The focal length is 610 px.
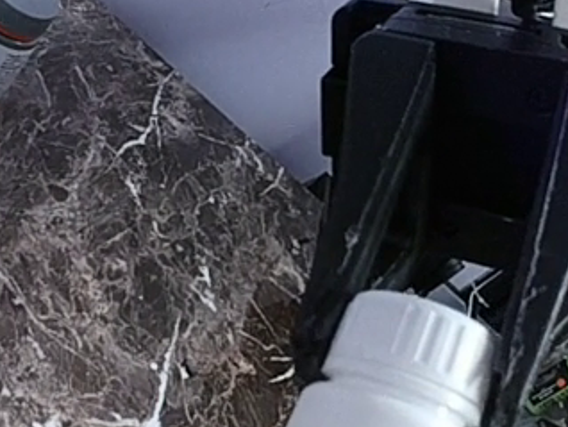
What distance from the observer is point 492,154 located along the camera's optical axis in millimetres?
153

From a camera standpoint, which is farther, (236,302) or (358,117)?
(236,302)

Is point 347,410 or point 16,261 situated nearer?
point 347,410

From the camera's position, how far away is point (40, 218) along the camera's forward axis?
39.4cm

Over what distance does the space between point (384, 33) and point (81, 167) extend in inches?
14.30

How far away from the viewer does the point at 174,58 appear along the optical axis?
74.1 cm

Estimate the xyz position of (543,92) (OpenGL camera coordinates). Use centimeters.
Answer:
(6.1, 2.9, -13.3)

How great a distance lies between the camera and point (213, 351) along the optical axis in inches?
17.31

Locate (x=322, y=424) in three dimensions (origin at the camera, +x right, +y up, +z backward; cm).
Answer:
(0.5, -3.2, -9.1)

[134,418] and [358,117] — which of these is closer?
[358,117]

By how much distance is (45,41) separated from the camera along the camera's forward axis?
0.515m

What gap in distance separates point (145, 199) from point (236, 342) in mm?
136

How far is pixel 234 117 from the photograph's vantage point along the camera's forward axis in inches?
30.41

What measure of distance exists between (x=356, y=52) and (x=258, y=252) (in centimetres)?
43.3

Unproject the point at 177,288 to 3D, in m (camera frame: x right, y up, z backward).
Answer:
(-0.080, -0.056, -0.455)

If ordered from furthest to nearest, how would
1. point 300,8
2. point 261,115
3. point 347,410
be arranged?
point 261,115, point 300,8, point 347,410

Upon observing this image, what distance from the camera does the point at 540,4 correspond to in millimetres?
139

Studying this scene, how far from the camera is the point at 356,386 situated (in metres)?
0.093

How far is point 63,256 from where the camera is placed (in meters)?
0.389

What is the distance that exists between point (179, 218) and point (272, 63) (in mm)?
299

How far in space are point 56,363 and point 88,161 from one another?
0.610 feet

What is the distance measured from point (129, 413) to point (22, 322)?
8.3 centimetres

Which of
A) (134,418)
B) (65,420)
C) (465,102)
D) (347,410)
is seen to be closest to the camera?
(347,410)
